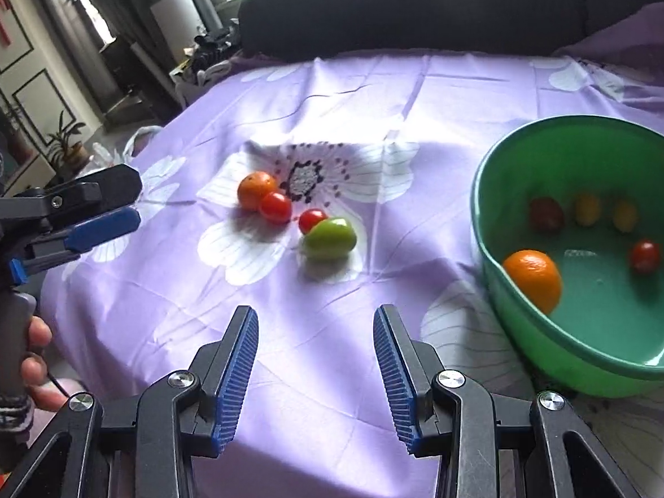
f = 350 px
- sensor-to-green fruit distance (centimeters): 27
- the green fruit len (centimeters): 4
- required jaw opening for the green fruit (centimeters): 3
- farther one between the purple flowered cloth and the white flower at (x=158, y=189): white flower
- real distance the purple flowered cloth at (x=381, y=141) to the green fruit at (x=331, y=240) (centimeters): 12
